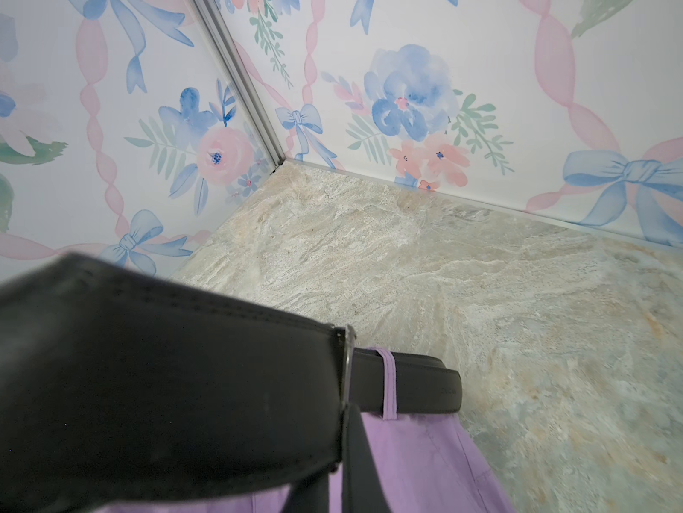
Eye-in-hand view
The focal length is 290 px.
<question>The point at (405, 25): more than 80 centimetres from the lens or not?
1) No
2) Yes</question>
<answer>1</answer>
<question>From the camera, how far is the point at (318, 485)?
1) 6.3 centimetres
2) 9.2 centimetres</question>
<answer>1</answer>
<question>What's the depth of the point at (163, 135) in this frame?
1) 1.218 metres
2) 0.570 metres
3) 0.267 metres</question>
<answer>2</answer>
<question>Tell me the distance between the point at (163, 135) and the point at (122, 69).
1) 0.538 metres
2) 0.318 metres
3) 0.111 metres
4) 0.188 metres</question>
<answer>3</answer>
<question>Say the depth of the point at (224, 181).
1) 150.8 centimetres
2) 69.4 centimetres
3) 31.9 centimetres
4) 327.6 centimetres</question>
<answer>2</answer>
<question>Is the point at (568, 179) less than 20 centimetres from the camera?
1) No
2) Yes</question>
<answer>1</answer>
